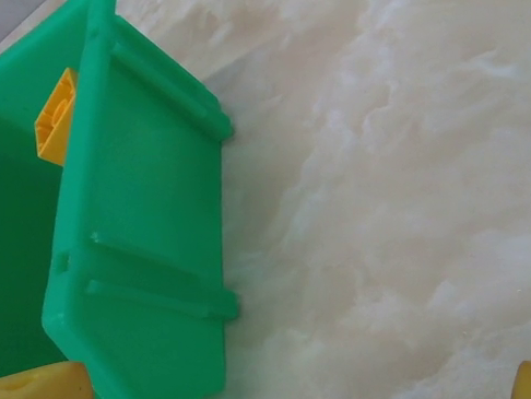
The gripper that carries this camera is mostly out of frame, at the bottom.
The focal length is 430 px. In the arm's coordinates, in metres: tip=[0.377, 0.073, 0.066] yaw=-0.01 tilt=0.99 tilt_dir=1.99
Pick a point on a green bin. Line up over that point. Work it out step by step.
Green bin: pixel (138, 229)
Where the gripper would land: (396, 391)
Error right in the image ≈ -0.067 m
Error up in the image ≈ 0.051 m
Image right, in the arm's axes = (cos(yaw), sin(yaw)) = (cos(-0.01), sin(-0.01)) = (1.000, -0.010)
Image up, in the arm's axes = (-sin(yaw), cos(yaw)) = (0.010, 1.000)
Move = error right × image right + error up × image up = -0.067 × (1.000, -0.010) + 0.051 × (0.010, 1.000) = (-0.066, 0.052) m
Goal = tip + move = (0.377, 0.073) + (-0.066, 0.052) = (0.311, 0.125) m
Length of the move = √((-0.066)² + 0.052²) = 0.084 m
Lined up already (within 0.02 m)? 0.084 ≥ 0.02, so no
